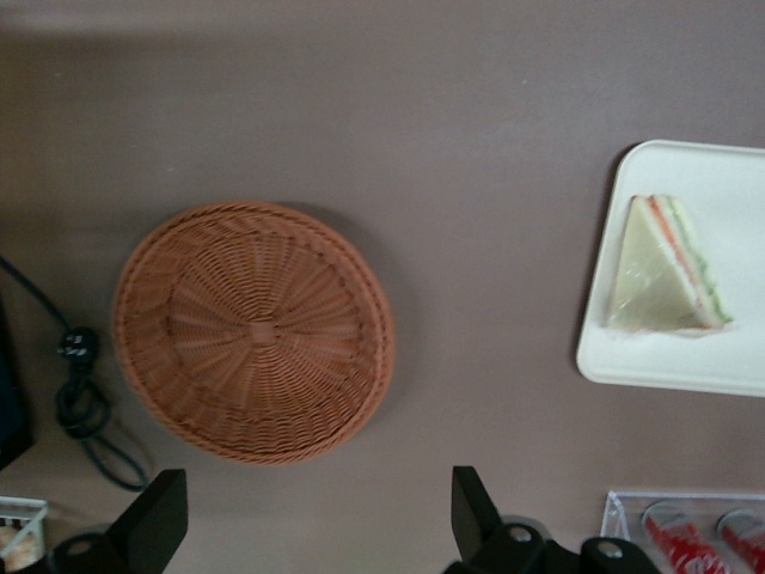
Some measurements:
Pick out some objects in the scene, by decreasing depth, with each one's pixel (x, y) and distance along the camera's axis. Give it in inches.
clear plastic container: [623, 512]; 22.8 in
red soda can: [666, 524]; 22.4 in
brown wicker basket: [255, 331]; 20.5 in
white rectangular tray: [722, 189]; 18.7 in
wrapped sandwich: [663, 281]; 17.7 in

